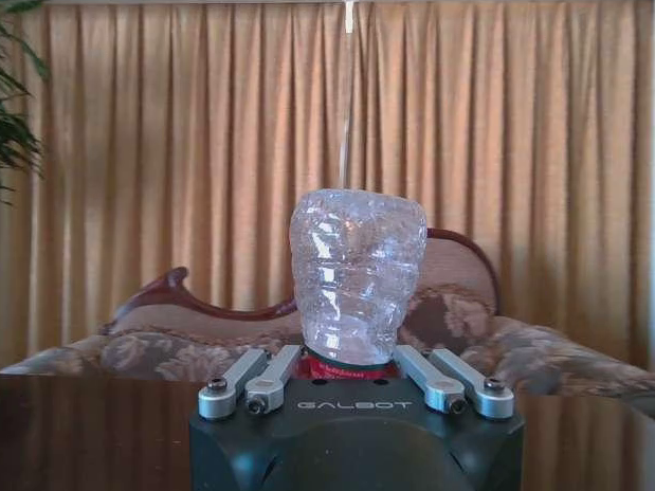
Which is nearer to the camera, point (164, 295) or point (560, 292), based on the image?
point (164, 295)

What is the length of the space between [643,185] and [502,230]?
2.530 ft

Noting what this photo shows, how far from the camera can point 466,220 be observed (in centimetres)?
231.5

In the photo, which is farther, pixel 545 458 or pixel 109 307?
pixel 109 307

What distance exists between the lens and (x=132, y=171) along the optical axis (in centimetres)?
233.8

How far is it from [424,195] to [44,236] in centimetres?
217.6

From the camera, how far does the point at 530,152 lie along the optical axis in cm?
229.0

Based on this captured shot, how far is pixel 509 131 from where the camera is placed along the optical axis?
90.56 inches

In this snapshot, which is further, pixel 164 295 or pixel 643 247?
pixel 643 247

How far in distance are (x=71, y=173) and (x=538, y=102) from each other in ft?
8.745

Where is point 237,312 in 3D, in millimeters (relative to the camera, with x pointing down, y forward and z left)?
(290, 1779, 388)

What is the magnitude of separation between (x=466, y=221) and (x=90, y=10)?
2452 mm

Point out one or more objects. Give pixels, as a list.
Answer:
- bottle (357,270)

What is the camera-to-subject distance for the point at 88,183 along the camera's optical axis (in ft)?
7.682

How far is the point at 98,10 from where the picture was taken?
7.650 ft

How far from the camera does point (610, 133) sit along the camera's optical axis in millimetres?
2281

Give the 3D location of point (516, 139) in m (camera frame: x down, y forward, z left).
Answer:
(-0.588, 2.297, -1.046)

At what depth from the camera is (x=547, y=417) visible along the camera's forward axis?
19.65 inches
